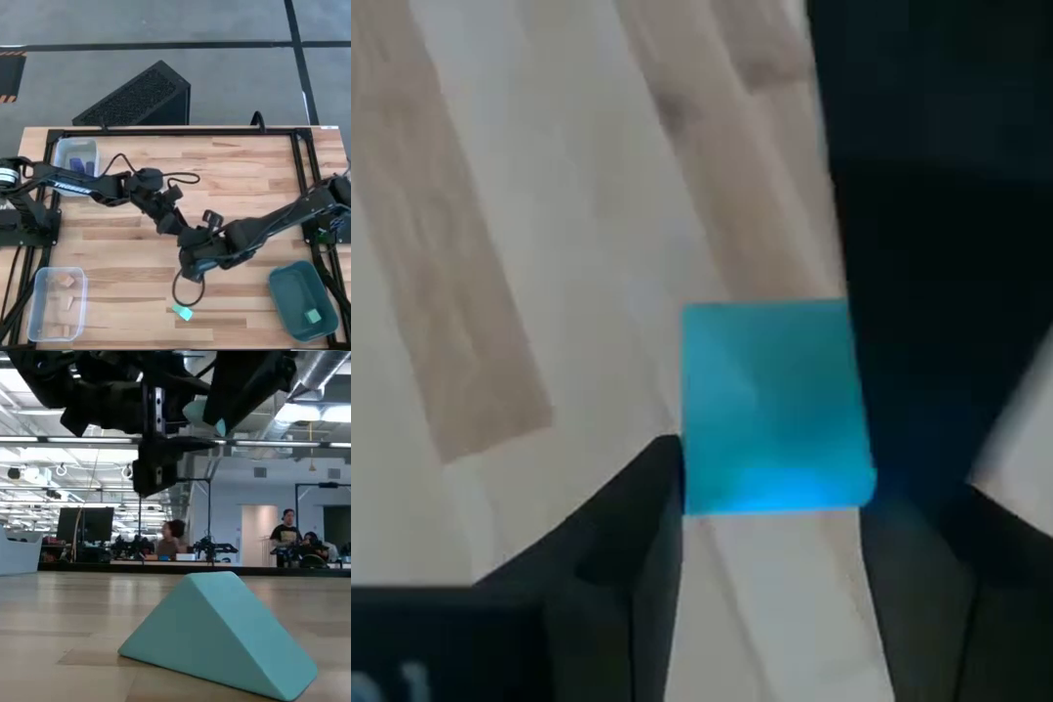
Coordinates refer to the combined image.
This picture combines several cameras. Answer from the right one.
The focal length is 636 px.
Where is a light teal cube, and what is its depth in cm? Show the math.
Location: (775, 406)
Edge pixels: (770, 303), (780, 512)
Apparent size = √((780 - 770)² + (512 - 303)²) = 209 px
Physical size ≈ 3.5 cm
Depth = focal length · physical size / apparent size = 636 · 3.5 / 209 = 10.7 cm
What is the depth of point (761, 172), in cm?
28.8
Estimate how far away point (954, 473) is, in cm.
7.5
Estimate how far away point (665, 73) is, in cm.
29.3
